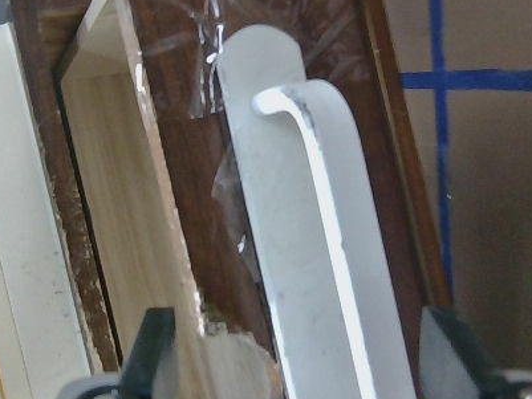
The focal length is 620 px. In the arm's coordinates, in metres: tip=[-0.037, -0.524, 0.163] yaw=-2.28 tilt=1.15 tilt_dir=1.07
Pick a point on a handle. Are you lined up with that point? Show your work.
Handle: pixel (330, 297)
Spot straight below the gripper: (298, 326)
Gap right in the image ≈ 0.004 m
Gap up in the image ≈ 0.009 m
Image right, in the arm's axes = (cos(yaw), sin(yaw)) = (cos(-2.28), sin(-2.28)) = (-0.651, -0.759)
Image up, in the arm's axes = (-sin(yaw), cos(yaw)) = (0.759, -0.651)
Move = gap right × image right + gap up × image up = 0.004 × (-0.651, -0.759) + 0.009 × (0.759, -0.651) = (0.004, -0.009) m
Goal = tip + move = (-0.037, -0.524) + (0.004, -0.009) = (-0.033, -0.533) m
Distance to move = √(0.004² + (-0.009)²) = 0.010 m
Lined up (within 0.02 m)? 0.010 < 0.02, so yes
